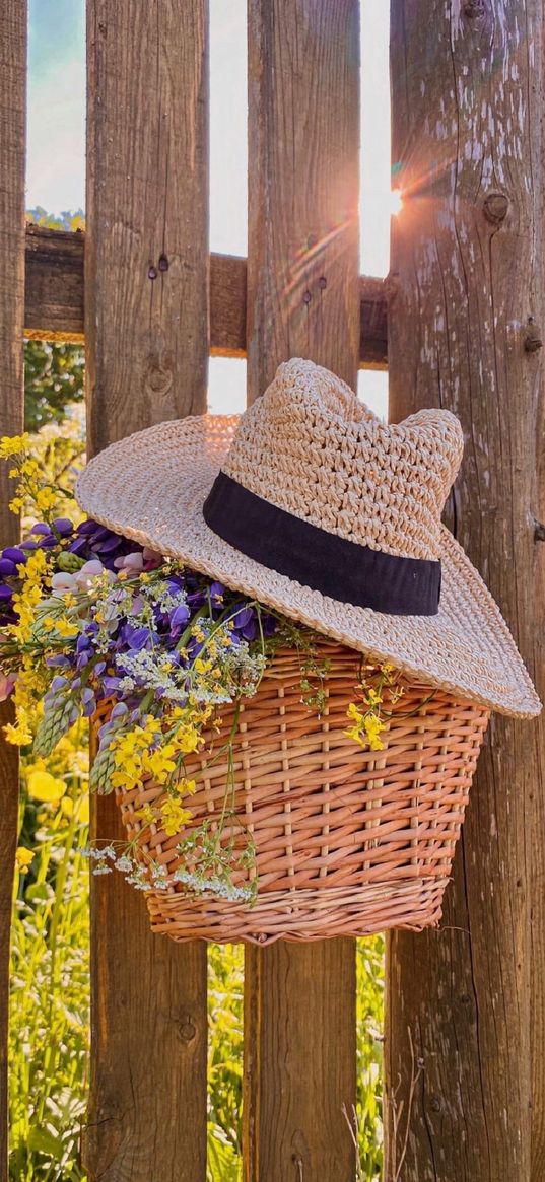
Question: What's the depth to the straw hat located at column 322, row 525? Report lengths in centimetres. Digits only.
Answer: 97.6

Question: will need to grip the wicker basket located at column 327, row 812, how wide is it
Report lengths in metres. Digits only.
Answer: 0.281

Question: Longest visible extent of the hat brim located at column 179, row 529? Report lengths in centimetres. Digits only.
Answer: 39.4

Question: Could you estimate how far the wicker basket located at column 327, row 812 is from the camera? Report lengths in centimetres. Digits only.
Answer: 96.9

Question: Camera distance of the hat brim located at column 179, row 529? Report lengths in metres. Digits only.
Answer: 0.999

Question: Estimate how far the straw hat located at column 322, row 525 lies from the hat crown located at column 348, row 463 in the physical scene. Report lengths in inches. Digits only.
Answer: 2.0

